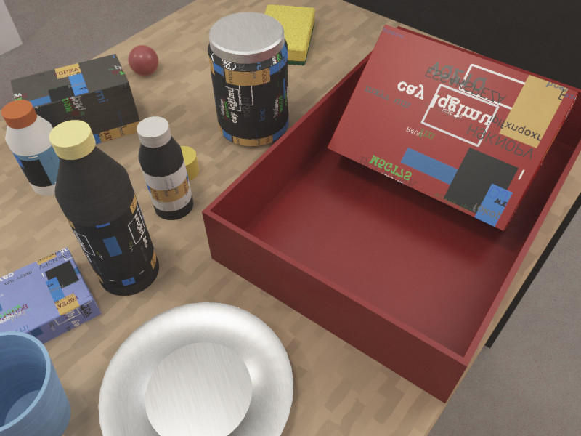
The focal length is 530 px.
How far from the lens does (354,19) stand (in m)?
0.83

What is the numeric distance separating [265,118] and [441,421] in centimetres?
95.2

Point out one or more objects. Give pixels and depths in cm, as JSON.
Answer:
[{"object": "bottle", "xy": [164, 169], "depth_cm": 52.2}, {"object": "box", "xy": [83, 97], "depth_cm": 60.5}, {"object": "jar", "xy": [250, 78], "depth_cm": 56.9}]

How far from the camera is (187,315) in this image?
0.49 meters

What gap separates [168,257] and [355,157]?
0.22 m

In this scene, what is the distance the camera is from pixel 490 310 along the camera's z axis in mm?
423

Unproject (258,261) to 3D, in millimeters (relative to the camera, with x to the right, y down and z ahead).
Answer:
(-30, 40, 487)

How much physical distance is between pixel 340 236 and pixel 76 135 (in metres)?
0.28

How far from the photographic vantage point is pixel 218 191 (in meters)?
0.61

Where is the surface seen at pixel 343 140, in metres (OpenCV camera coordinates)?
(0.058, -0.085, 0.583)

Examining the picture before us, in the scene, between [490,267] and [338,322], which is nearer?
[338,322]

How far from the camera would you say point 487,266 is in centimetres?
53.6

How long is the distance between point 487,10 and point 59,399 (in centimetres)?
78.6

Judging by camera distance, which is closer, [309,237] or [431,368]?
[431,368]

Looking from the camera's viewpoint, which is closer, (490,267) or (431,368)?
(431,368)

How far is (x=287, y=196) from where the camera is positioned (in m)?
0.60

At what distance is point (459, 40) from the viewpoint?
2.914 feet

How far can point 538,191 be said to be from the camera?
1.966ft
